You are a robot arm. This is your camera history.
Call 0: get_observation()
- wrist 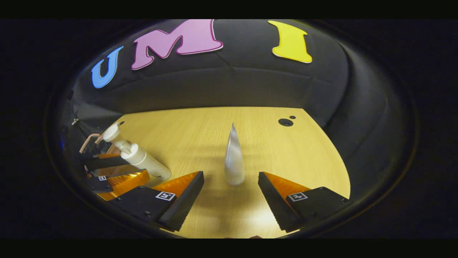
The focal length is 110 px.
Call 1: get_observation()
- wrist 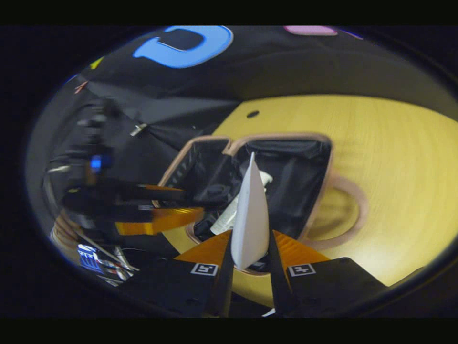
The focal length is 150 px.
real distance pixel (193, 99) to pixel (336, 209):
592 millimetres
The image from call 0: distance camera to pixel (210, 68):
304 millimetres
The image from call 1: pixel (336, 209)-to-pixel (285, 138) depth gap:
69 millimetres
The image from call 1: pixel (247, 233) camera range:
101 millimetres
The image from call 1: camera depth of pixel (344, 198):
179 millimetres
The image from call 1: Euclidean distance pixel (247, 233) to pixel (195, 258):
47 millimetres
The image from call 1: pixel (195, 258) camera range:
86 millimetres
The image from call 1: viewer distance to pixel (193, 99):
480 millimetres
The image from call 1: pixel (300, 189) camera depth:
233 millimetres
